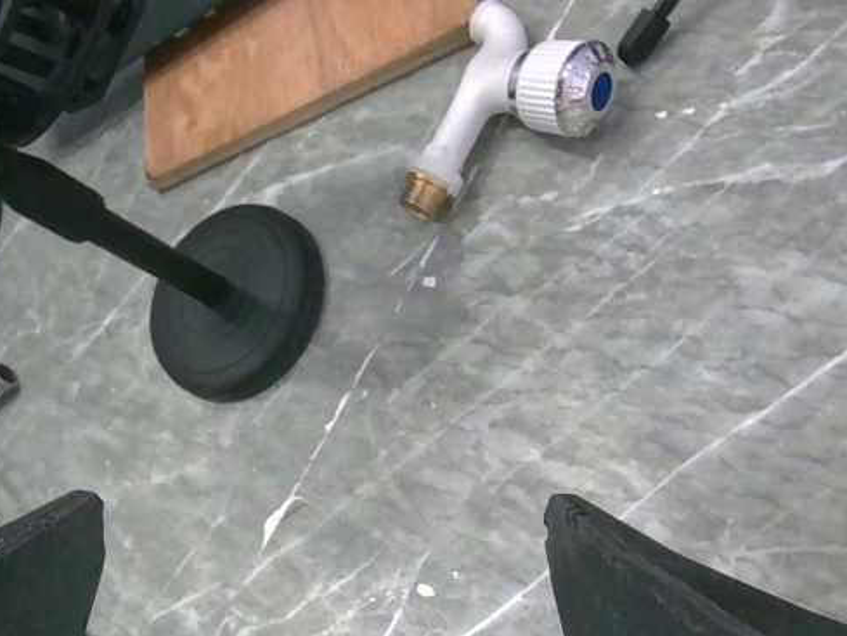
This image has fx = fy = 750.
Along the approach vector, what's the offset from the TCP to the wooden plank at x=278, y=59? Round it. 35 centimeters
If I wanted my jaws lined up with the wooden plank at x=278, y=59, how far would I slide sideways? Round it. 4 centimeters left
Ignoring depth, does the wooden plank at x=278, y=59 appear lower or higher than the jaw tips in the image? higher
